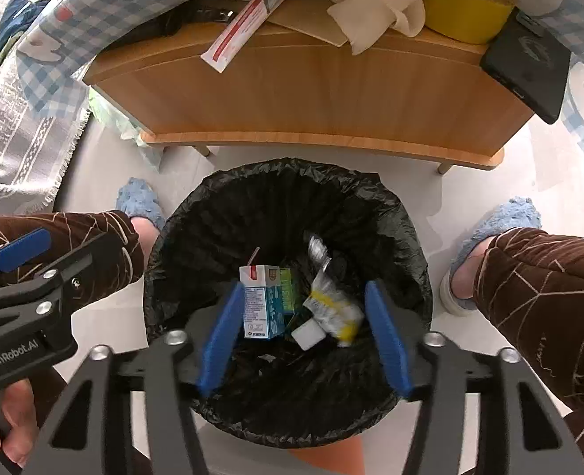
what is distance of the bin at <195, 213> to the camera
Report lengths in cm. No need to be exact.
Close to 27 cm.
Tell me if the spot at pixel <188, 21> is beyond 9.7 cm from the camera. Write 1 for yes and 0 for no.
1
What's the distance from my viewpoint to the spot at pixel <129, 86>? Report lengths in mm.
That's 264 mm.
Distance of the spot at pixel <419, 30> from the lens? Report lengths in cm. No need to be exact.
I'd say 14 cm.
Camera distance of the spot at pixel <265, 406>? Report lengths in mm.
It's roughly 265 mm from the lens.
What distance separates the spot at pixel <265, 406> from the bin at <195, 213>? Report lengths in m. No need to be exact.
approx 0.22 m
